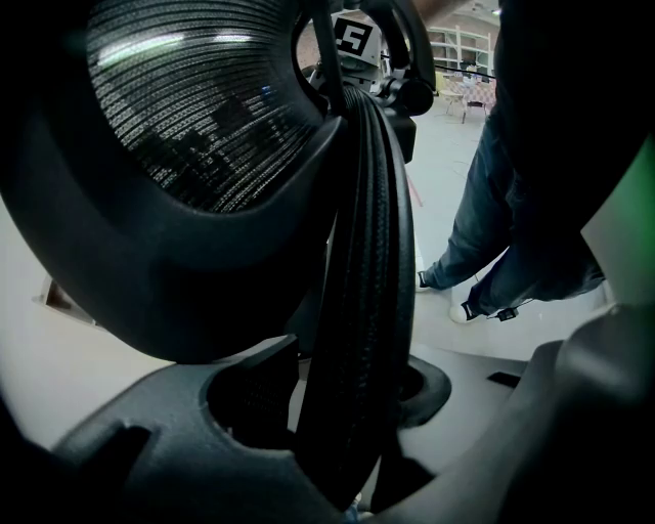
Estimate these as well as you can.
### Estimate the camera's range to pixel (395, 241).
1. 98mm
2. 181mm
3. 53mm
1

